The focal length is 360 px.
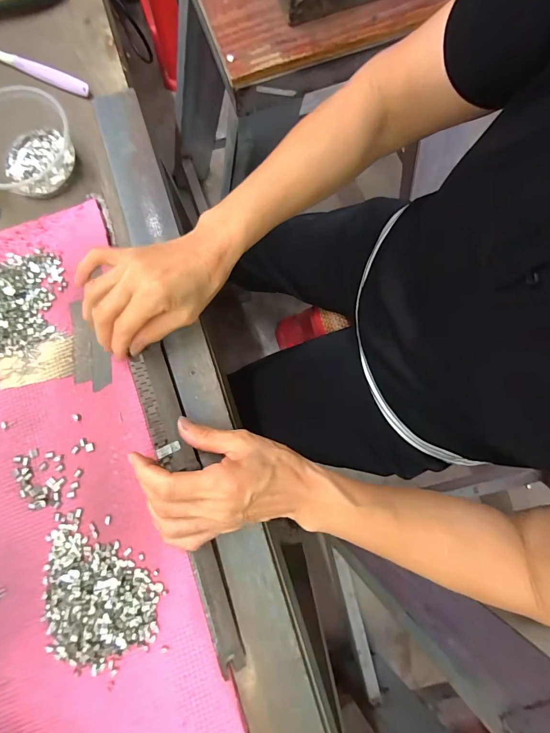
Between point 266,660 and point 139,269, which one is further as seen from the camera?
point 266,660

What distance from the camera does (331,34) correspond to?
403 mm

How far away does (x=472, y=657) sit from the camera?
502 millimetres

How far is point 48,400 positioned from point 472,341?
1.205 feet

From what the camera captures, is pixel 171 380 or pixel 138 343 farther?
pixel 171 380

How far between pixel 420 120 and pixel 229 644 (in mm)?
465

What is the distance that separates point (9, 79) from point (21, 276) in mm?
260

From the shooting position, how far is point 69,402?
1.076 feet

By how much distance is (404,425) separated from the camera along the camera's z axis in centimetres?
46.7

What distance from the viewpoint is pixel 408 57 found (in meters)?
0.259

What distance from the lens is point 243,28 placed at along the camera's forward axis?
40.2 cm

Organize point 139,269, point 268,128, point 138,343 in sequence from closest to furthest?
point 139,269 < point 138,343 < point 268,128

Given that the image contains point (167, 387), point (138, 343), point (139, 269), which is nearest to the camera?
point (139, 269)

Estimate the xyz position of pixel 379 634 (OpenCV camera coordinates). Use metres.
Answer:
(0.259, 0.667, 1.025)

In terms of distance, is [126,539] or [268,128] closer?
[126,539]

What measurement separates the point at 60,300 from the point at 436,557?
398mm

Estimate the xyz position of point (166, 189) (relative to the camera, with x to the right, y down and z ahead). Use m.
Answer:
(-0.116, -0.190, 0.350)

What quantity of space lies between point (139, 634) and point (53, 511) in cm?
12.3

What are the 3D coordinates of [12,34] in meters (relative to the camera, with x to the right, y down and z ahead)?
(-0.307, -0.388, 0.354)

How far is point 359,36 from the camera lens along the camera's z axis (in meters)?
0.406

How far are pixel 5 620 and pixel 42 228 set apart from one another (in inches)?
13.84

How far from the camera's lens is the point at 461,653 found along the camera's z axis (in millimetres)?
510

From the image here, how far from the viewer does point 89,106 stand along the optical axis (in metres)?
0.350
